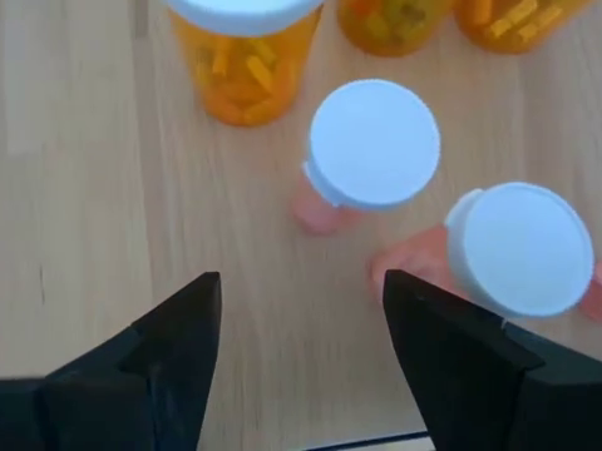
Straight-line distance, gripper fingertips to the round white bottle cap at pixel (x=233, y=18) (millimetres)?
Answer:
68 mm in a straight line.
